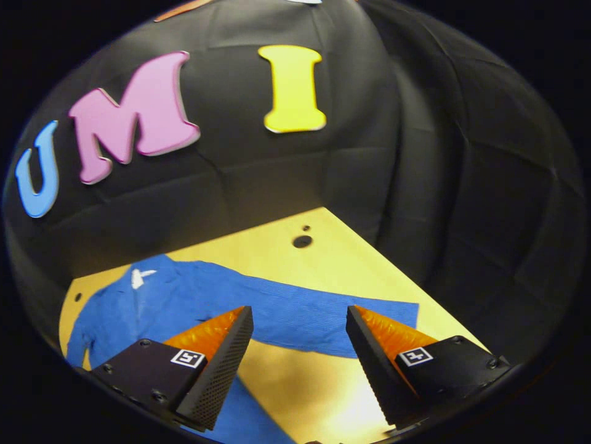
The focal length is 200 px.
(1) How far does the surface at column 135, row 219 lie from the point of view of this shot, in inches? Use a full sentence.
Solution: The camera is separated from the surface at column 135, row 219 by 16.3 inches.
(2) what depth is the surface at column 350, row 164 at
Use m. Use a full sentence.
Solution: The surface at column 350, row 164 lies at roughly 0.560 meters from the camera.
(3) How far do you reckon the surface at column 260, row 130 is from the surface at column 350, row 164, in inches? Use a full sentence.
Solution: The 3D distance between the surface at column 260, row 130 and the surface at column 350, row 164 comes to 11.5 inches.
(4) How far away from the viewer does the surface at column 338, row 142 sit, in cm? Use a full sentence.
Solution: The camera is separated from the surface at column 338, row 142 by 50.6 centimeters.
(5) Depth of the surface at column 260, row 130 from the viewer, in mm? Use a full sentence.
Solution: From where the picture was taken, the surface at column 260, row 130 is about 416 millimeters away.
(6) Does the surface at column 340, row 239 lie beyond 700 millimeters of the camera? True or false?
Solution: false
